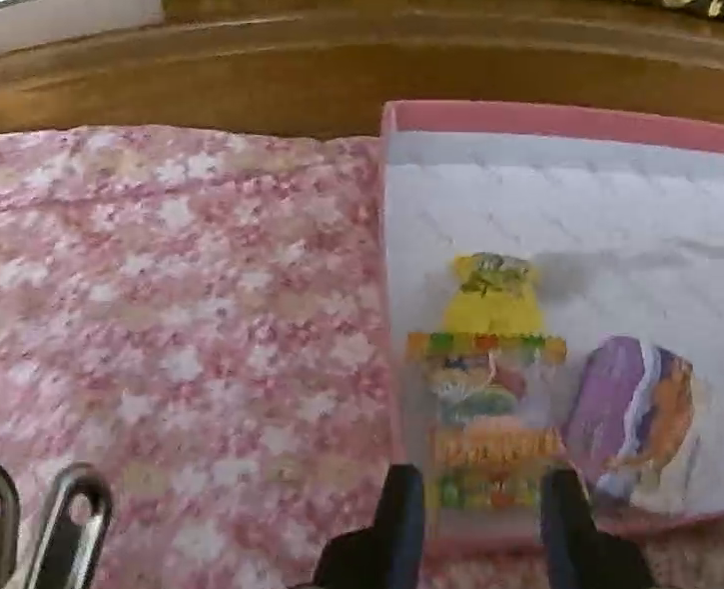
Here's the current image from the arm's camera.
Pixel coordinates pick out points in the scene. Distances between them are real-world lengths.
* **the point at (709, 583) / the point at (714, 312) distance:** 11.3 centimetres
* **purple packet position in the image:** (641, 412)
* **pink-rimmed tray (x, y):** (601, 127)
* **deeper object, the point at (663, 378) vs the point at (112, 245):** the point at (112, 245)
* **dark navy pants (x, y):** not in the image
